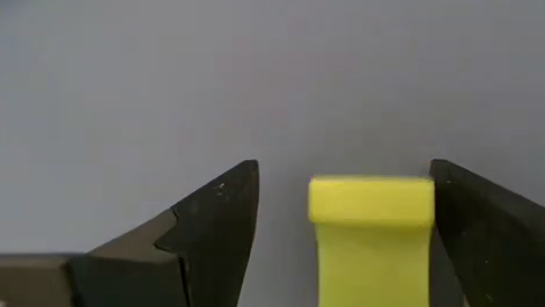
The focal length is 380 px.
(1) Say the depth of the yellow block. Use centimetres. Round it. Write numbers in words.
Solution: ten centimetres
